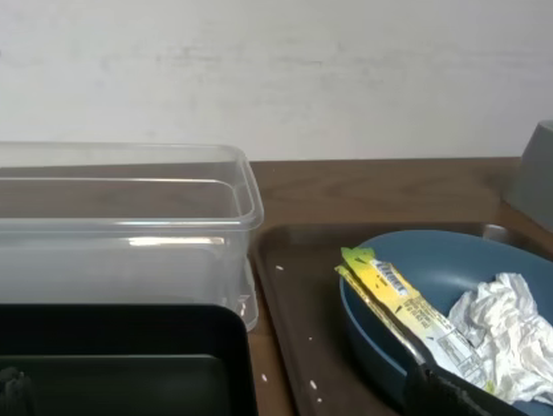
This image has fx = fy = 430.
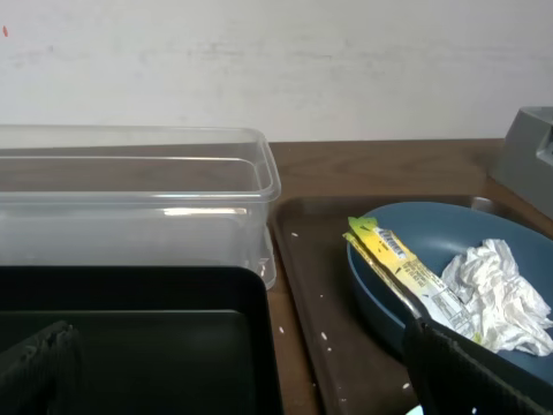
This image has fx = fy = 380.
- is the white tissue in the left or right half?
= right
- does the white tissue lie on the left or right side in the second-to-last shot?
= right
